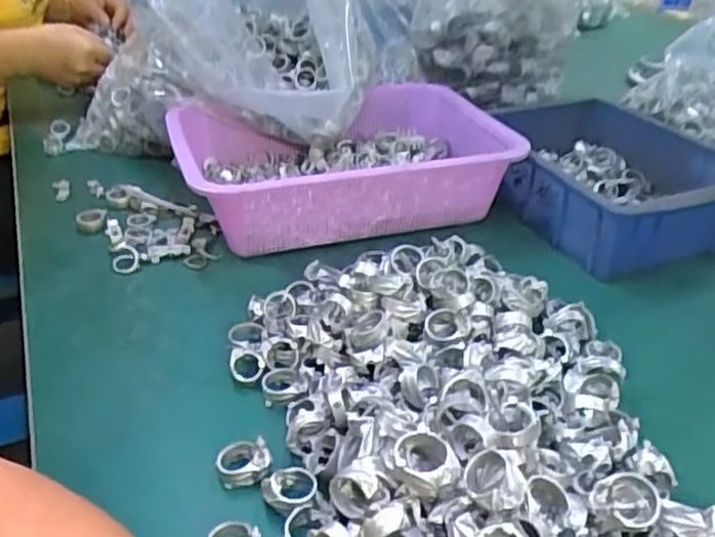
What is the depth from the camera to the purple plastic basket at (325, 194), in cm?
68.0
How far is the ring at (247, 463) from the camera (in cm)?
39.2
